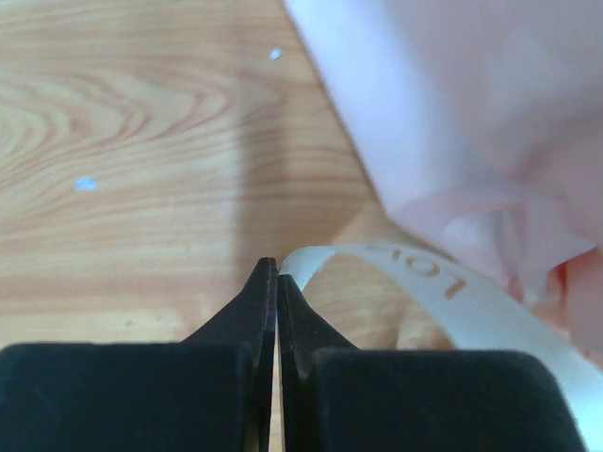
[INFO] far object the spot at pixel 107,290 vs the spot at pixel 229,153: spot at pixel 107,290
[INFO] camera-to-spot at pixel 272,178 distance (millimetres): 144
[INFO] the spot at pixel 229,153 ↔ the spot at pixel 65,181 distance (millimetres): 63
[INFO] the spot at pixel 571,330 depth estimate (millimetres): 158
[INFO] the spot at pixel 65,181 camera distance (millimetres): 146
